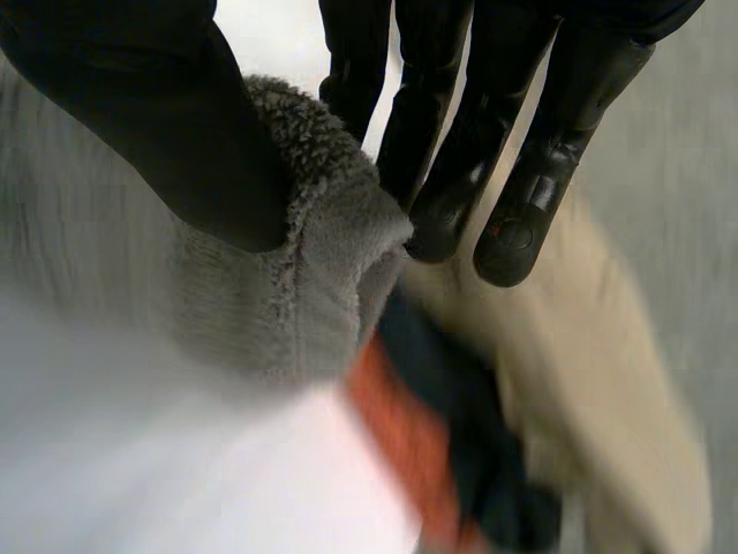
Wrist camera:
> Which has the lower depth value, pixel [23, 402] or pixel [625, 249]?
pixel [23, 402]
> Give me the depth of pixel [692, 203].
approx. 54.1 centimetres
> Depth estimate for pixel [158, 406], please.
approx. 19.5 centimetres
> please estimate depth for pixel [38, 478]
approx. 15.3 centimetres
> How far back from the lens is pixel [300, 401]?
approx. 25.6 centimetres
